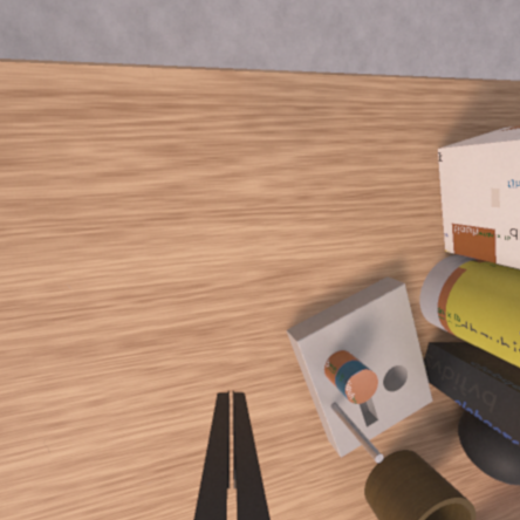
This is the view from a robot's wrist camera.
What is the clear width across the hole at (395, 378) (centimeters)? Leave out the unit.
2

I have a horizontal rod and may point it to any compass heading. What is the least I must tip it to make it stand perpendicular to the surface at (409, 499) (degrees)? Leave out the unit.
2

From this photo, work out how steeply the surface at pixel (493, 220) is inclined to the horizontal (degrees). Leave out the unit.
90

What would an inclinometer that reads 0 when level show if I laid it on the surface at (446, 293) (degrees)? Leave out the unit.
90

